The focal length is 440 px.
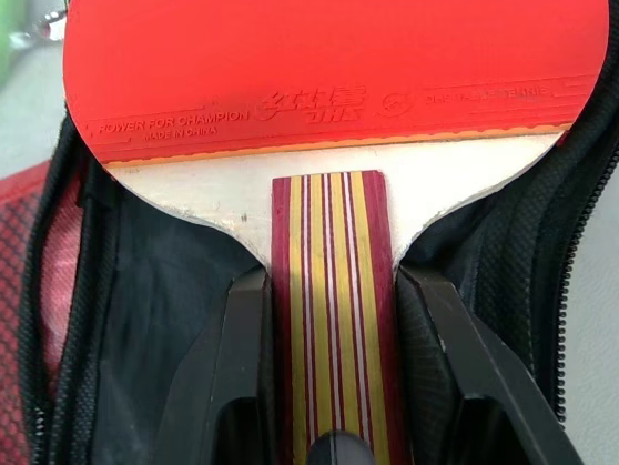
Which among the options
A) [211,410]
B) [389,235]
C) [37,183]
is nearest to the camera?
[211,410]

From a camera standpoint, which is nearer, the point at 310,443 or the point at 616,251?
the point at 310,443

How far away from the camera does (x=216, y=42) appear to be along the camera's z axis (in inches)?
4.50

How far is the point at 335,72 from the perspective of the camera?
0.108m

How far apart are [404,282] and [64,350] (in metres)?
0.089

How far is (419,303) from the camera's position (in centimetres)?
7.5

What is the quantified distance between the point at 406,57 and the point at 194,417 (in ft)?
0.303

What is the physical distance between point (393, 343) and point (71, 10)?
124 millimetres

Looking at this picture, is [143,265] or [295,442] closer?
[295,442]

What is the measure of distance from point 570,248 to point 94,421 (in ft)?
0.405

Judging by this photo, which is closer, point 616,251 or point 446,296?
point 446,296

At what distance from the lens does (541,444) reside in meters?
0.056

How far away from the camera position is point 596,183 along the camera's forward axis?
109mm

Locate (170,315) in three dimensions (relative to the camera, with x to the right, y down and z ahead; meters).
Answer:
(-0.037, 0.022, 0.114)

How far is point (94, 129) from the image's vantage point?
11.1cm

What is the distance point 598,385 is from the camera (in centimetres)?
10.0

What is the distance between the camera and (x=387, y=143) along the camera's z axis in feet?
0.335

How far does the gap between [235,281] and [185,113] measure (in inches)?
2.04

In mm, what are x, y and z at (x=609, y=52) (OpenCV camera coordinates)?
(77, -46, 116)

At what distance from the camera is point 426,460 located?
6.9 centimetres

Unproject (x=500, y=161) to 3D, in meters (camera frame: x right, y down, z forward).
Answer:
(0.042, -0.016, 0.099)

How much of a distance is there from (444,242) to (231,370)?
0.058m

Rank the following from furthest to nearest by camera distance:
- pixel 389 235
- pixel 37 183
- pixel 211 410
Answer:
pixel 37 183 → pixel 389 235 → pixel 211 410
